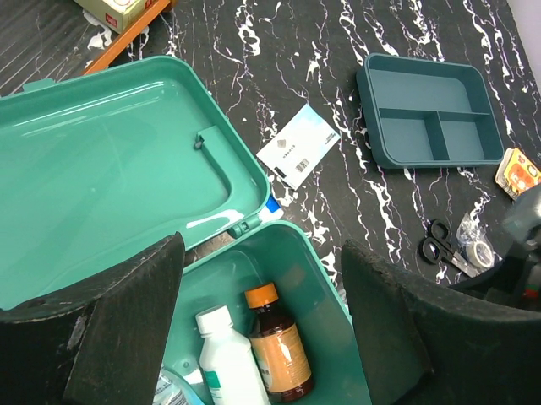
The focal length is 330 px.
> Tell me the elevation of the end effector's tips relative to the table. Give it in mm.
188
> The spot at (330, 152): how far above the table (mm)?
0
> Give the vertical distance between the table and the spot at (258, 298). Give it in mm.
34
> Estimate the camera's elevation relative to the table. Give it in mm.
330
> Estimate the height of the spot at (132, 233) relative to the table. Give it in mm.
92
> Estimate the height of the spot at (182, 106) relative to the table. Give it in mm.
76
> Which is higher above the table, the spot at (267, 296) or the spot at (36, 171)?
spot at (36, 171)
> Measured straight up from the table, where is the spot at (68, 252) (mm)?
86
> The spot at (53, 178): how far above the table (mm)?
71
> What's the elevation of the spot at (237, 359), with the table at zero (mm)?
43
